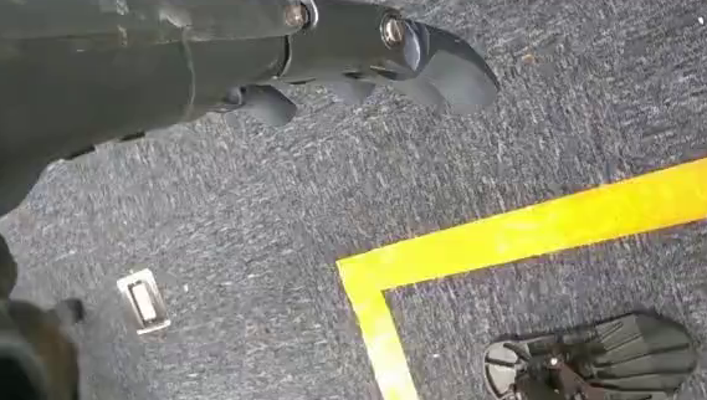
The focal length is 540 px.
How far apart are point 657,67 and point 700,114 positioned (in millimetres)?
65

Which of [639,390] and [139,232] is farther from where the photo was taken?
[139,232]

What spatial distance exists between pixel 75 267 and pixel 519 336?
87.2 cm

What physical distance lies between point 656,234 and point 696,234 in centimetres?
3.8

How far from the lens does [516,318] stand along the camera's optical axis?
67.1cm

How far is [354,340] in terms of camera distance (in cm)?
79.4

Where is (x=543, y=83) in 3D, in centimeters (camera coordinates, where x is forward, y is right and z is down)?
(61.5, 21.8, -13.3)

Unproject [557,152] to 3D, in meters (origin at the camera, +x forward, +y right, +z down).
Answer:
(0.618, 0.236, -0.055)

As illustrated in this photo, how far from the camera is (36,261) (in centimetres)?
113.2

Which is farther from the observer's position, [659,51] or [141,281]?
[141,281]

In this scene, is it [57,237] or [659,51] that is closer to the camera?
[659,51]

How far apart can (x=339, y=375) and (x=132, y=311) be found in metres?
0.451

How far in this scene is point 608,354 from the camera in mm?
610

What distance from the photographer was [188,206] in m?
0.909

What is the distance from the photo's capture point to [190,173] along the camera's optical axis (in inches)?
35.17

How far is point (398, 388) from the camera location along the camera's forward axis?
768mm

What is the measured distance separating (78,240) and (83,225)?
3.9 cm

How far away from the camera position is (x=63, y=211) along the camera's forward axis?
106.5cm

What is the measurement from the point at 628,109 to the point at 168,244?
0.744m

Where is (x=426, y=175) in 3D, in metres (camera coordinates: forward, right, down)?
(0.703, 0.096, -0.031)

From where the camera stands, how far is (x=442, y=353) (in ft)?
2.383
